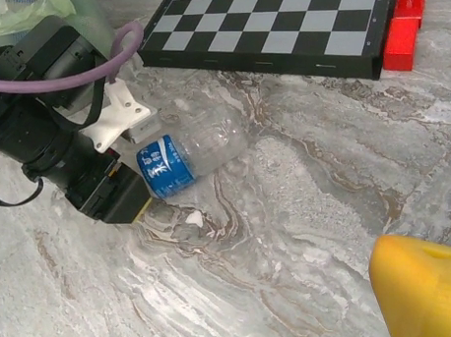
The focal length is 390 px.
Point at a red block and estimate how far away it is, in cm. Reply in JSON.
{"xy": [403, 30], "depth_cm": 44.6}
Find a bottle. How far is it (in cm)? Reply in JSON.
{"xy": [210, 137], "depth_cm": 49.7}
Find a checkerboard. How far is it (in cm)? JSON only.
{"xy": [317, 19], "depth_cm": 49.7}
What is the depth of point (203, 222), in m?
0.427
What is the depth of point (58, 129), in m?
0.349
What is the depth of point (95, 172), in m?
0.375
